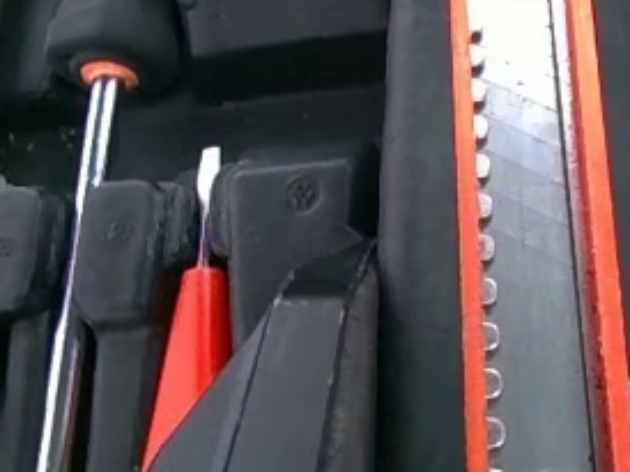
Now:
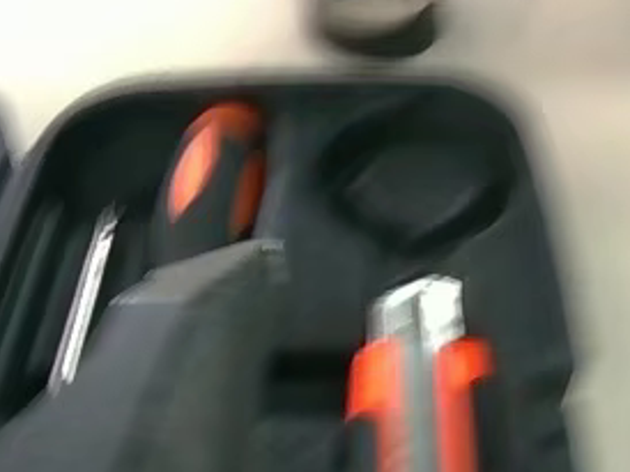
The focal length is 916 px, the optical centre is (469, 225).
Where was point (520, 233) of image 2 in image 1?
out of view
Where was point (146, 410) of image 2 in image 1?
on the gripper
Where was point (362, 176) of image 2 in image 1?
out of view
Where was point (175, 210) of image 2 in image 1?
out of view
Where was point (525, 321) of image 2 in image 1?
out of view
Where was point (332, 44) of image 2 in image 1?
out of view
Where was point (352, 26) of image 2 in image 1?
out of view
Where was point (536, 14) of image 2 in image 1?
out of view
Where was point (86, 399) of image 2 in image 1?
on the gripper
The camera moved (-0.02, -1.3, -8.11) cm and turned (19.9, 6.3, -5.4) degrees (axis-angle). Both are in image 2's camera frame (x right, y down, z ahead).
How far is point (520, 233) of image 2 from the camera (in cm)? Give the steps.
Same point in image 1: out of view, so can't triangulate
Depth ~ 23.4 cm
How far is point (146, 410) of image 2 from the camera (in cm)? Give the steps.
Same point in image 1: it moves with the camera, so can't triangulate
Depth ~ 7.5 cm
